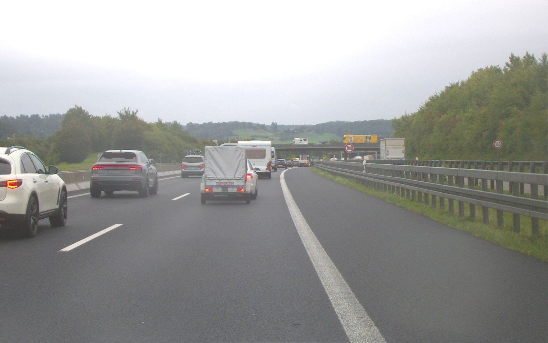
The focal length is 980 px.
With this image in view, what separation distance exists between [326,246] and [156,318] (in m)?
7.30

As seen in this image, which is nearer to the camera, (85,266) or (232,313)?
(232,313)

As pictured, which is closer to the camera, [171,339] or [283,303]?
[171,339]

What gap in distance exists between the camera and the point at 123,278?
12054 millimetres

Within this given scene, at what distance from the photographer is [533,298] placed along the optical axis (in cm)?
1051

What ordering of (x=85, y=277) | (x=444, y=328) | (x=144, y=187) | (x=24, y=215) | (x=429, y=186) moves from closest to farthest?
(x=444, y=328) < (x=85, y=277) < (x=24, y=215) < (x=429, y=186) < (x=144, y=187)

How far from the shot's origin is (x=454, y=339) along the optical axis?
26.7ft

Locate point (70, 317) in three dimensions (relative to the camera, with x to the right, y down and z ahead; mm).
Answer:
(-1897, 1389, 9190)

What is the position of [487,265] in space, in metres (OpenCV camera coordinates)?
(2.99, 1.35, 13.56)

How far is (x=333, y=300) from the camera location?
10500 millimetres

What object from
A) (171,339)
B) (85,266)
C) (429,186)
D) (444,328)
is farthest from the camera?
(429,186)

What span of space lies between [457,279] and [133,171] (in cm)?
2295

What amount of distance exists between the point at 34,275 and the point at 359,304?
4.46 meters

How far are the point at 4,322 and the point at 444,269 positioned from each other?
257 inches

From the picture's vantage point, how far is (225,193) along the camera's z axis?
3035cm

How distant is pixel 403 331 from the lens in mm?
8539

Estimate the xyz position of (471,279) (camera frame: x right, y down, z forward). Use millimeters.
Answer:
(2453, 1363, 12047)

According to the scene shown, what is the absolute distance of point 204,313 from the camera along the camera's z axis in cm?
942

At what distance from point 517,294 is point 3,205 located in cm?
907

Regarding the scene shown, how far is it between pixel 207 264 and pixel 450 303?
4.37 m

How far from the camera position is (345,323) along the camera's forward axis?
8.87 metres

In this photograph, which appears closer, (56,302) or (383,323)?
(383,323)

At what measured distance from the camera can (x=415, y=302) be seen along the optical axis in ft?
33.2
